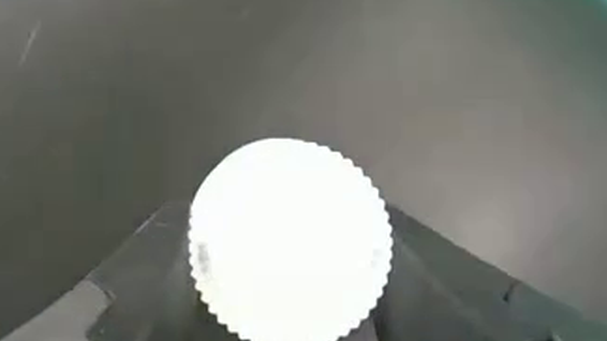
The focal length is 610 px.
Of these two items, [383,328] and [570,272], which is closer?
[383,328]

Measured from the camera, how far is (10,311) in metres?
0.184

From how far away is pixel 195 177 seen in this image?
0.197 metres

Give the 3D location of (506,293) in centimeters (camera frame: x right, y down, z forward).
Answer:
(2.3, 1.4, 7.5)

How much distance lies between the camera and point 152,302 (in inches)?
2.69

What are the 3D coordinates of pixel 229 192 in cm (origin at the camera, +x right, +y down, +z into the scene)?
(-1.2, 0.3, 9.5)

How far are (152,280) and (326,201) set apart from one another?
0.107ft

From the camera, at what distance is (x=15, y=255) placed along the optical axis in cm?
18.6

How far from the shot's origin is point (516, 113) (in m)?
0.213

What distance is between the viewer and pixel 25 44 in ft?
0.637

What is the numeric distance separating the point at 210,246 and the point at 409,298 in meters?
0.030

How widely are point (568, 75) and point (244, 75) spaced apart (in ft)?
0.364

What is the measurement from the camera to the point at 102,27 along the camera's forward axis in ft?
0.651

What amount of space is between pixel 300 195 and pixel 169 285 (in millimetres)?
28

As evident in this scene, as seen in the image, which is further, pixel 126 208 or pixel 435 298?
pixel 126 208

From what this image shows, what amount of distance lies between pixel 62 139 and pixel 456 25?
140 mm

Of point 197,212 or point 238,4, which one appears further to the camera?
point 238,4

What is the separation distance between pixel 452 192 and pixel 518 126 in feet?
0.106

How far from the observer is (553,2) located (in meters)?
0.220

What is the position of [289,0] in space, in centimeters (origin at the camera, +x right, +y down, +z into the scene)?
(-0.5, -5.9, 20.8)

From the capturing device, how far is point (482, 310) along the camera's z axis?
7.1cm
